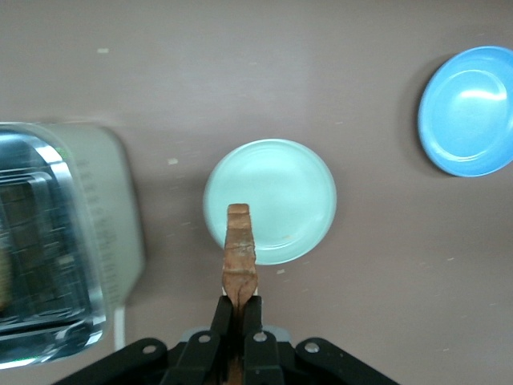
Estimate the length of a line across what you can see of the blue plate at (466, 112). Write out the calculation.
True size ≈ 19.6 cm
Edges: (465, 51), (465, 176)
Size in the image = 176 − 51 = 125 px
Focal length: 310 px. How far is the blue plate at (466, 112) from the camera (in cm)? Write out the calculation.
Depth = focal length × true size ÷ size in the image = 310 × 19.6 ÷ 125 = 48.6 cm
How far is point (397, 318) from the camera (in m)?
0.579
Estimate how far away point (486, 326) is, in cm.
60.4
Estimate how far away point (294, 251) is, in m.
0.510
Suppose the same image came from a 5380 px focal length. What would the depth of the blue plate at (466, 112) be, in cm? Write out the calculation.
Depth = focal length × true size ÷ size in the image = 5380 × 19.6 ÷ 125 = 843.6 cm
